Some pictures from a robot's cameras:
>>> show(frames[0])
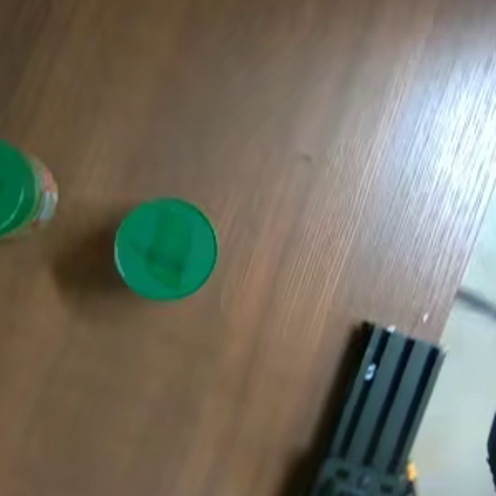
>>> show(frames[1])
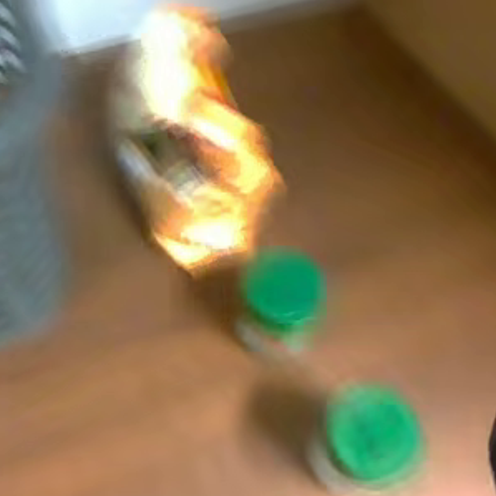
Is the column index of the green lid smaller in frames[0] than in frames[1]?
yes
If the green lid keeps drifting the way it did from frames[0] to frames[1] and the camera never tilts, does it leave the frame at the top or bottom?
bottom
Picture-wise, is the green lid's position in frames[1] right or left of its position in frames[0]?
right
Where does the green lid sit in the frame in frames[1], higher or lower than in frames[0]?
lower
